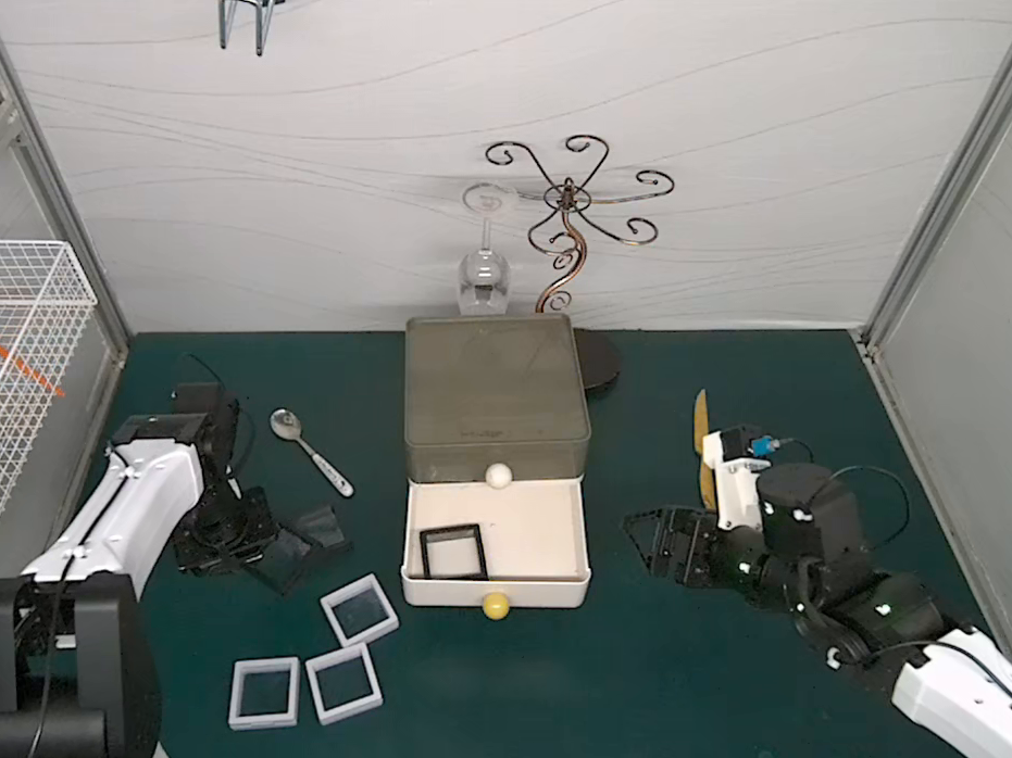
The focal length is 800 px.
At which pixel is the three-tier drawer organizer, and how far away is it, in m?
(498, 437), 0.853 m
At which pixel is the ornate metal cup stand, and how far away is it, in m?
(557, 234), 0.869 m
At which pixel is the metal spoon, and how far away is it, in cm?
(283, 421), 110.9 cm
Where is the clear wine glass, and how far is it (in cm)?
(483, 275), 97.1 cm
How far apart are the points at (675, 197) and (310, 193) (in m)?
0.48
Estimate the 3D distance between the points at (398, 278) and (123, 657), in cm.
80.7
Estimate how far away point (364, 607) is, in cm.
94.5
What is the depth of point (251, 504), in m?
0.83
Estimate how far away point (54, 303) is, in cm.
74.6
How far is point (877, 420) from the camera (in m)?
1.15
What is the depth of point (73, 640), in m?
0.51
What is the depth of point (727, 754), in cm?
83.7
